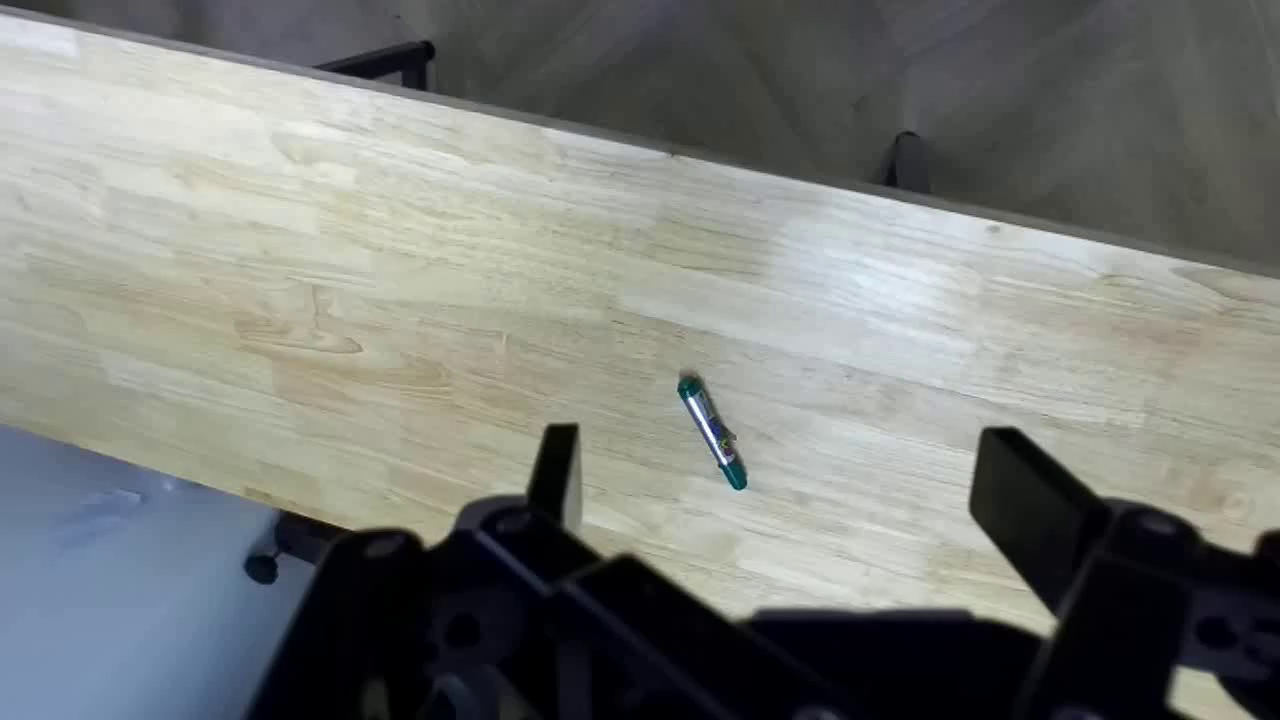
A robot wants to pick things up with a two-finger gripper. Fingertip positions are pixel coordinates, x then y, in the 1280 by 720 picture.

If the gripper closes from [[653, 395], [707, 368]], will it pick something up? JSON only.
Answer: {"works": false, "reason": "off_balance"}

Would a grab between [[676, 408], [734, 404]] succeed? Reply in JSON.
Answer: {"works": true}

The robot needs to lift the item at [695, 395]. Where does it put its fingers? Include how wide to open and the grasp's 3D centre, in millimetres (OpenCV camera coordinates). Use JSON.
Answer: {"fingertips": [[691, 440], [743, 413]], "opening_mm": 58, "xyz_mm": [65, 56, 651]}

